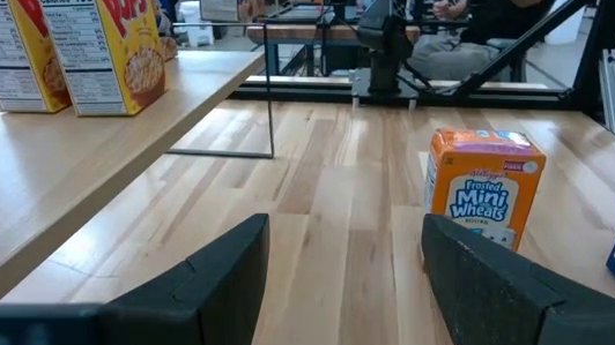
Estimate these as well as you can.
**Question:** Estimate, in the real 3D scene, the distance from pixel (x=526, y=122) to pixel (x=358, y=205). (Unit: metres) Tell me briefly.
**Answer:** The distance separating pixel (x=526, y=122) and pixel (x=358, y=205) is roughly 0.400 m.

**Question:** which one closer to camera, pixel (x=358, y=324) or pixel (x=526, y=122)? Tell me briefly.
**Answer:** Of pixel (x=526, y=122) and pixel (x=358, y=324), the one nearer the lens is pixel (x=358, y=324).

**Question:** Distance of pixel (x=568, y=100) from the lens, in metres? Tell me briefly.
**Answer:** The distance between the lens and pixel (x=568, y=100) is 0.672 m.

